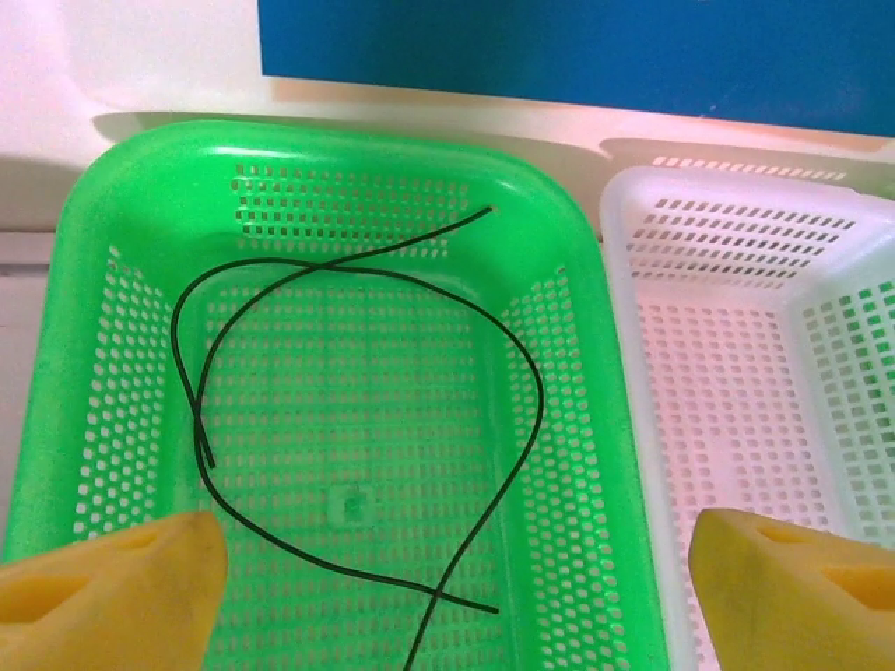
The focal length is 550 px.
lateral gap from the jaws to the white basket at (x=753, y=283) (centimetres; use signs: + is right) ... +23.7
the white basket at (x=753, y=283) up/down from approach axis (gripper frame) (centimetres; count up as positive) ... -7.9
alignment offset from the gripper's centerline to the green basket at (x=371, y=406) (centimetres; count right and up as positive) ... -5.1, -11.5
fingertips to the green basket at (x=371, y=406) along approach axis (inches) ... 8.6
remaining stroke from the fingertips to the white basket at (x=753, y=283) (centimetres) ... 34.1
